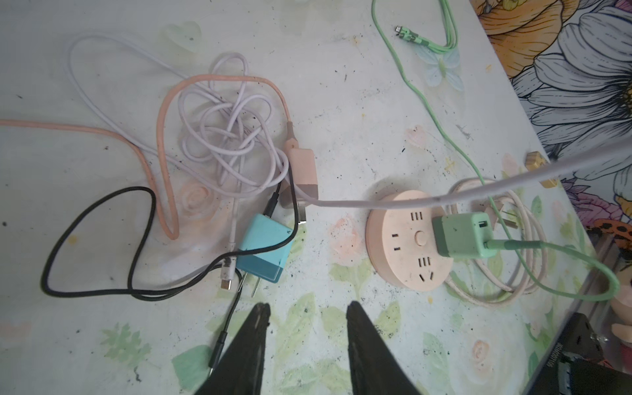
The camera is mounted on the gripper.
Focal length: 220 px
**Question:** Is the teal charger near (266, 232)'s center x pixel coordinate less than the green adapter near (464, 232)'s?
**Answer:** yes

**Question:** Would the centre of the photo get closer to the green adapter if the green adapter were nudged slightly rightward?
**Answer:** no

